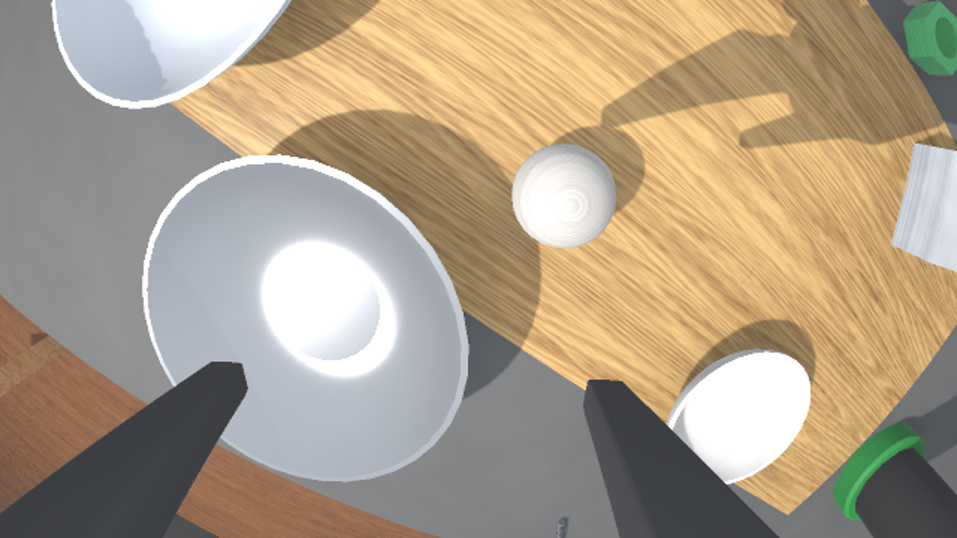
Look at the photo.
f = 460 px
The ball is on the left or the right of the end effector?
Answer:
Right.
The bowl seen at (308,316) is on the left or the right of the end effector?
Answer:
Left.
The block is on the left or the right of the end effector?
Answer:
Right.
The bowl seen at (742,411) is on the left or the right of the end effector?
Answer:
Right.
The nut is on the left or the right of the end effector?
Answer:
Right.
